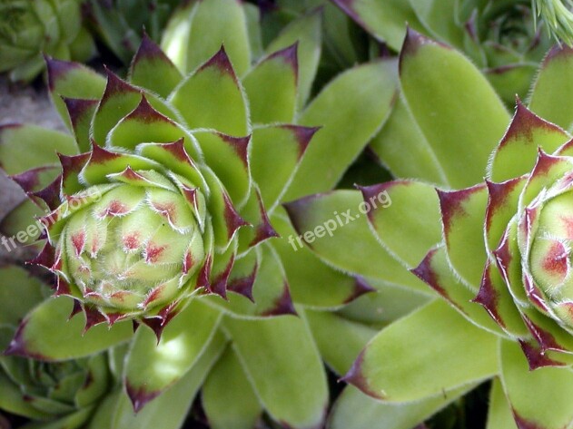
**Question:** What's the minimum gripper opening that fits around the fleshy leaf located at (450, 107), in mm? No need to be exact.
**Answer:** Around 15 millimetres across.

